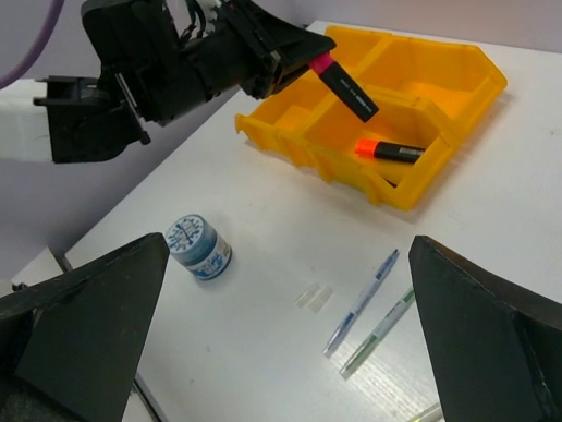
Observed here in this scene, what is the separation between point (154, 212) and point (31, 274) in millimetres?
248

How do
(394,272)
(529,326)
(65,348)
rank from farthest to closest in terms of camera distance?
(394,272) > (65,348) > (529,326)

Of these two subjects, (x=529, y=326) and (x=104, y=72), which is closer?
(x=529, y=326)

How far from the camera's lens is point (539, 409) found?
0.221 ft

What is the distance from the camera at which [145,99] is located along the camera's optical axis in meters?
0.378

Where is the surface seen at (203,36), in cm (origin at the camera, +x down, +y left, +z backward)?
(-17.4, 7.8, -42.1)

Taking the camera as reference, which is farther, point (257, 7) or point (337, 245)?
point (337, 245)

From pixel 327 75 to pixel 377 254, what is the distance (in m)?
0.216

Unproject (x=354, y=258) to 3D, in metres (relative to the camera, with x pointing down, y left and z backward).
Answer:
(0.058, -0.090, -0.520)

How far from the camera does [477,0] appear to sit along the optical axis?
1.978ft

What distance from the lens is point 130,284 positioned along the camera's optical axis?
124 millimetres

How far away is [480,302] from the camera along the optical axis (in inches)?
3.52

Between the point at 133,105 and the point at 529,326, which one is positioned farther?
the point at 133,105

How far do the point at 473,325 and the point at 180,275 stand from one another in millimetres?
573

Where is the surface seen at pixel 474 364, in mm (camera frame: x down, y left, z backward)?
(34, -43, -94)

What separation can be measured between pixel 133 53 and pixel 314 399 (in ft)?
1.207

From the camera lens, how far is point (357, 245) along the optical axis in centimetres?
52.9

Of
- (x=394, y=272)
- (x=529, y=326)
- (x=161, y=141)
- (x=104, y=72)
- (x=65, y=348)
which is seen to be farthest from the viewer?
(x=161, y=141)

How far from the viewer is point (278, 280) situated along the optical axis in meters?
0.550

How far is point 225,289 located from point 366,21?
57.9cm

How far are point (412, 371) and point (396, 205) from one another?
0.190m

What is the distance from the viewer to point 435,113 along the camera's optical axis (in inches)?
20.25

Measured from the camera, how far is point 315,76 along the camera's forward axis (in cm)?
64.4
